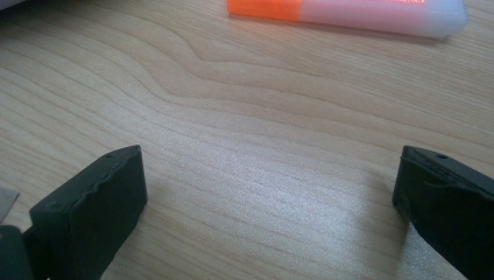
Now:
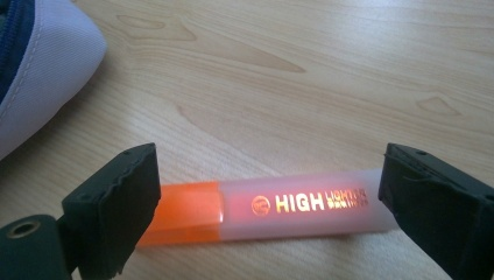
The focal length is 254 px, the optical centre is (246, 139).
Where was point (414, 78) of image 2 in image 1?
out of view
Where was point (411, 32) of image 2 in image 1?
out of view
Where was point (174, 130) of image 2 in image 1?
out of view
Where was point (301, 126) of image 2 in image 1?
out of view
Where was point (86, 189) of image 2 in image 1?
on the gripper
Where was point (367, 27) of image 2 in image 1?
out of view
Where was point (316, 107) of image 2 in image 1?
out of view
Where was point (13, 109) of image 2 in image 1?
out of view
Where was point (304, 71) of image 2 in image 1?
out of view
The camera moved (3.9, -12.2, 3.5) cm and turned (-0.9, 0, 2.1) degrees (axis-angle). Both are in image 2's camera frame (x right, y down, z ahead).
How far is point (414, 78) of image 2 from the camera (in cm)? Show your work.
Same point in image 1: out of view, so can't triangulate
Estimated depth ≈ 14.5 cm
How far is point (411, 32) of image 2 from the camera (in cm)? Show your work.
Same point in image 1: out of view, so can't triangulate
Estimated depth ≈ 16.1 cm
